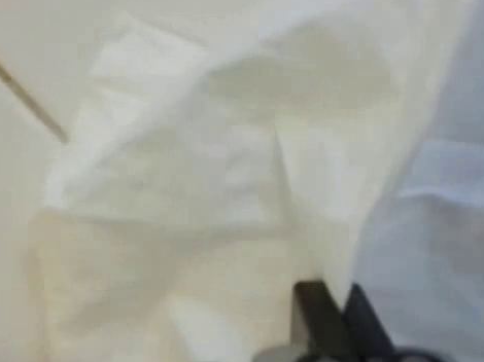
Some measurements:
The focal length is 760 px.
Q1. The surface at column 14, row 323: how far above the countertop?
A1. 0.0 centimeters.

